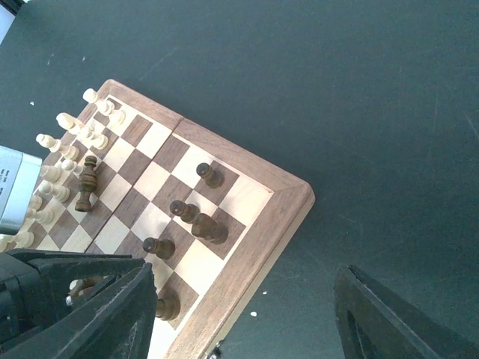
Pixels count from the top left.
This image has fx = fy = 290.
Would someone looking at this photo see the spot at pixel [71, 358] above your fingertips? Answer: no
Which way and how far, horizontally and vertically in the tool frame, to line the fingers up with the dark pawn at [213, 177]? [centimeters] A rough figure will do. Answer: left 2, then down 3
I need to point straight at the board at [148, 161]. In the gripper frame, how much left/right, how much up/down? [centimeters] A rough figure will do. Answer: left 9, then down 3
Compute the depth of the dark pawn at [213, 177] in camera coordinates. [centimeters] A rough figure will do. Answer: 23
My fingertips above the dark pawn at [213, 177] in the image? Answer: no
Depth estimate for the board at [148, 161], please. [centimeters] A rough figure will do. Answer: 28
